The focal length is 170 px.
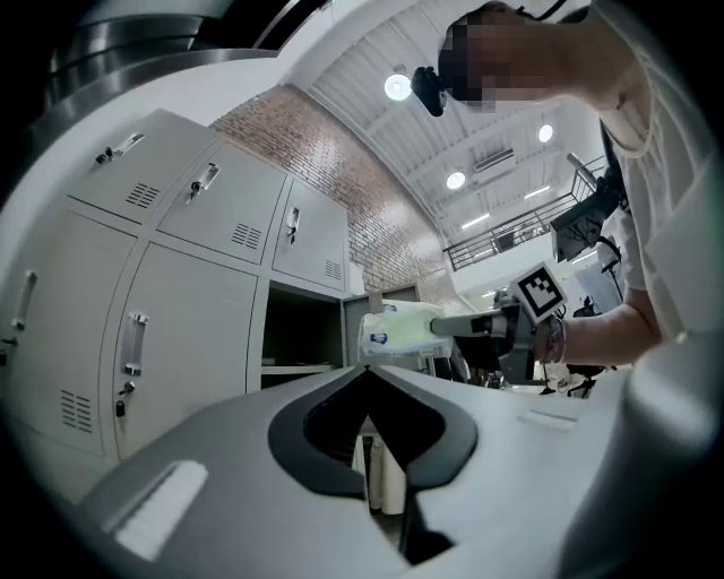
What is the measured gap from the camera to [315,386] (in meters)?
0.08

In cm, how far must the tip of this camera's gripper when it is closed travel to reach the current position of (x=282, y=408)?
6.6

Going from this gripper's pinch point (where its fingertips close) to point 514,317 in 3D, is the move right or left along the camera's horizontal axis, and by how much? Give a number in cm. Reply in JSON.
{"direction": "right", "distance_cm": 18.9}

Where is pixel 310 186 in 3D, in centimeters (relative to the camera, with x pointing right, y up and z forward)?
(-21.9, 42.9, 64.2)

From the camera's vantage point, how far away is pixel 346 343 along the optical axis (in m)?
0.52

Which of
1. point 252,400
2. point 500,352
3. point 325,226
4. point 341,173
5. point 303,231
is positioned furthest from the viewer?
point 341,173

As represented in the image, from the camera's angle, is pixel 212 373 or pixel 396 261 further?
pixel 396 261

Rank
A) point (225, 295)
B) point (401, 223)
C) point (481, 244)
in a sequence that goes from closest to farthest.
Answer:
point (225, 295) → point (401, 223) → point (481, 244)

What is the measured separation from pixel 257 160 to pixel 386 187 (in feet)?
9.13

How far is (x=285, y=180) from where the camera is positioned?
54.2 cm

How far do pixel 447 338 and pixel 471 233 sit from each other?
555.2 centimetres

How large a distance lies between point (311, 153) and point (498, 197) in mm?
5164

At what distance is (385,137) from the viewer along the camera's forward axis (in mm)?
2951

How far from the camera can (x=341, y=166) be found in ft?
5.99

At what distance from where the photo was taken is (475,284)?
353.9 centimetres

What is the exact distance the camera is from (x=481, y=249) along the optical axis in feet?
13.00

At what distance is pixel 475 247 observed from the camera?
410.4 centimetres

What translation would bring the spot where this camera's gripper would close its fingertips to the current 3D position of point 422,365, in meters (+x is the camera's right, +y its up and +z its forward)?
(0.149, -0.153, 0.301)

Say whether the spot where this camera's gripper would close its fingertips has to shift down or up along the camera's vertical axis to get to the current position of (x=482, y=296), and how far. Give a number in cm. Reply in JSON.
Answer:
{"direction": "down", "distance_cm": 19.3}

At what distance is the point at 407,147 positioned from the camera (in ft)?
10.34

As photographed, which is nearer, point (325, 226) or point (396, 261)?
point (325, 226)

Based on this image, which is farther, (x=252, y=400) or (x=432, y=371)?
(x=432, y=371)

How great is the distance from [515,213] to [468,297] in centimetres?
293.8

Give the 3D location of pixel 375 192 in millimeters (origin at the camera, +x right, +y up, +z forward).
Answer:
(181, 1379, 2289)

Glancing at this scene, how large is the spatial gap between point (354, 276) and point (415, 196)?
396.1 cm

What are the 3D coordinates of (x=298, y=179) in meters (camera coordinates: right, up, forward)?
(-0.259, 0.437, 0.596)

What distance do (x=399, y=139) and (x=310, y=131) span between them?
241.9 cm
